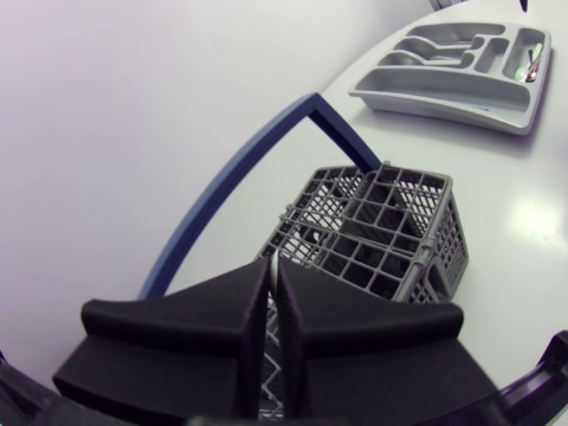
Work out how far the spot at pixel (x=92, y=208) is from the camera's viewpoint.
Answer: 22.5 in
Work out how far the spot at pixel (x=437, y=275) is from the camera's viewpoint.
Answer: 7.1 in
Work out how far the spot at pixel (x=66, y=307) is from the camera's viewpoint.
Answer: 23.8 in
Work out how far the spot at pixel (x=133, y=57) is from the camera's viewpoint.
Answer: 19.5 in
Work out how far the spot at pixel (x=97, y=167) is from the camera's viewpoint.
Answer: 21.6 in
Work out how far the spot at pixel (x=206, y=143) is from the camera's viewpoint.
Answer: 25.8 in
please estimate depth for the spot at pixel (x=444, y=111)
Answer: 12.5 in
Judging from the image, how far is the spot at pixel (x=206, y=143) from the spot at pixel (x=437, y=275)?
Answer: 24.2 in
